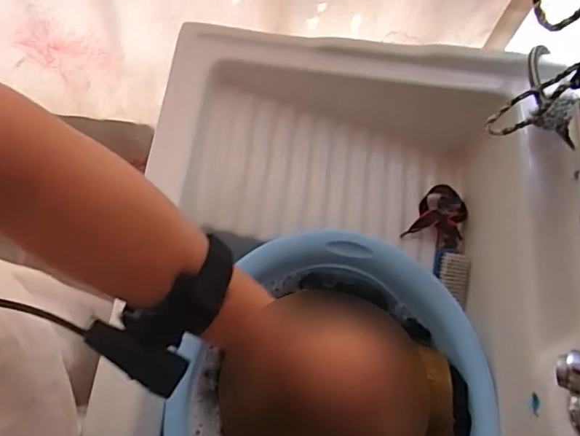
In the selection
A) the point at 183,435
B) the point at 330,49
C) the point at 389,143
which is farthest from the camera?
the point at 389,143

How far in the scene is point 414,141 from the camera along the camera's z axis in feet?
2.411

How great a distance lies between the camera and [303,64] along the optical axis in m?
0.655

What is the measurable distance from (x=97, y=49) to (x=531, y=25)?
0.639 m

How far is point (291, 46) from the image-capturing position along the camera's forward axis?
2.159 ft

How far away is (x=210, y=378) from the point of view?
2.013 feet

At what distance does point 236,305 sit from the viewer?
1.109ft

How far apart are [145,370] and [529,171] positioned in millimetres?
520

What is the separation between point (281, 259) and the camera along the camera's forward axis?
2.139 feet

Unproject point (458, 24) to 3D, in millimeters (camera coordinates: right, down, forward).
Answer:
(221, -256, 689)

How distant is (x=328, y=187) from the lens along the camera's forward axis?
2.303ft

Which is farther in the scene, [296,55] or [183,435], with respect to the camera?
[296,55]

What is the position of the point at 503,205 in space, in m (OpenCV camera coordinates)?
(0.270, -0.018, 0.689)

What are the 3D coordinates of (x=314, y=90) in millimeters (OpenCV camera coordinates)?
(31, -165, 664)

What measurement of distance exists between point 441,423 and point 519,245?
231mm

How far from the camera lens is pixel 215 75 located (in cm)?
66.3

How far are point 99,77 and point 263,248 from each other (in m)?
0.467

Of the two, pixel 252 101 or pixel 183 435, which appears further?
pixel 252 101

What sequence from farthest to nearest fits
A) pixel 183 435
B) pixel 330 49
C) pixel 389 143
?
pixel 389 143 > pixel 330 49 > pixel 183 435

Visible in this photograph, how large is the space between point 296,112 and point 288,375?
32.5 cm

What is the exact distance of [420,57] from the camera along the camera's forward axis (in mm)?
657

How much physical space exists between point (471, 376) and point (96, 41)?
71.8cm
